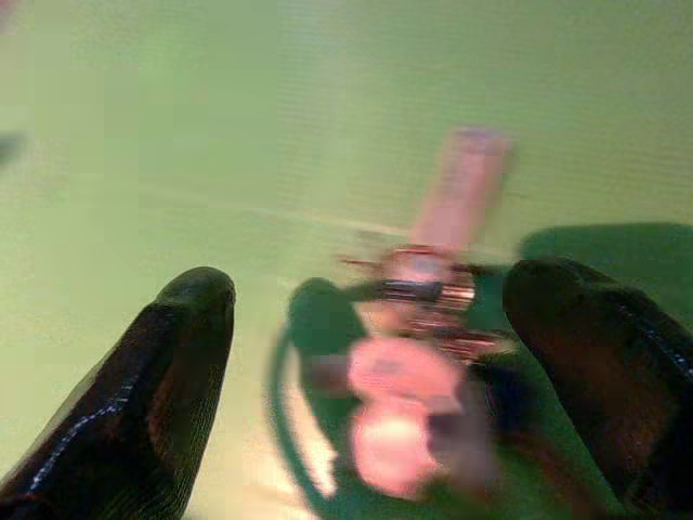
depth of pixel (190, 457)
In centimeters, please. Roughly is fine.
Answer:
7
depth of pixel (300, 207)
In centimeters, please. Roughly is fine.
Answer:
14
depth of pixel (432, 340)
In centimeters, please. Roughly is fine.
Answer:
11
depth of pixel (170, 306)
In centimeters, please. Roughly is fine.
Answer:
8
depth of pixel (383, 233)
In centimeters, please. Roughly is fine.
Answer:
13
